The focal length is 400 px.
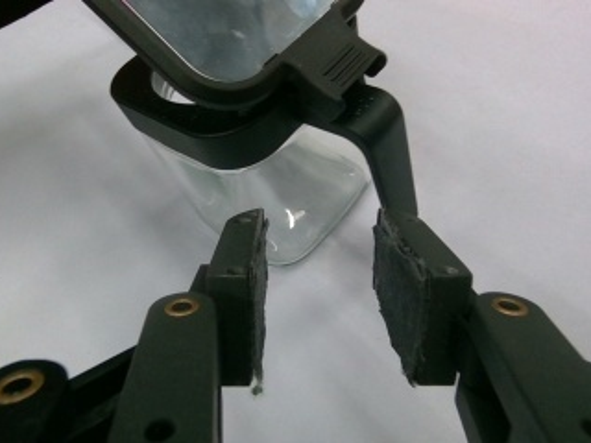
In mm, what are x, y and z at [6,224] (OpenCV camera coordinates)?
(-173, 2, 236)

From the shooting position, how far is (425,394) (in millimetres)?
135

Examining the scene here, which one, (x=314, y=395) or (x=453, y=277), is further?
(x=314, y=395)

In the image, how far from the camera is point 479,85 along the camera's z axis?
8.39 inches

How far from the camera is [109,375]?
0.063 metres

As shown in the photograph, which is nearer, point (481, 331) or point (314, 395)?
point (481, 331)

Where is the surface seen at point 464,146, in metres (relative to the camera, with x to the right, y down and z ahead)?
(0.080, -0.036, 0.192)

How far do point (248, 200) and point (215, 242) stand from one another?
0.090 feet

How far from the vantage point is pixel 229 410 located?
0.477 ft

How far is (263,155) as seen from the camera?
119 millimetres

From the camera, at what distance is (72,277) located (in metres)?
0.200

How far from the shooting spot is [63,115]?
0.963ft

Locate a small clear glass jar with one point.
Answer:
(287, 198)

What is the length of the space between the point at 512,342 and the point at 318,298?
106 mm

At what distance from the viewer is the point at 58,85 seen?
1.061ft

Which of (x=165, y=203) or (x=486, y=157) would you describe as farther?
(x=165, y=203)

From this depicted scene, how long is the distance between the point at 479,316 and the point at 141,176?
208 millimetres

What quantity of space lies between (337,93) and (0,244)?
0.730ft
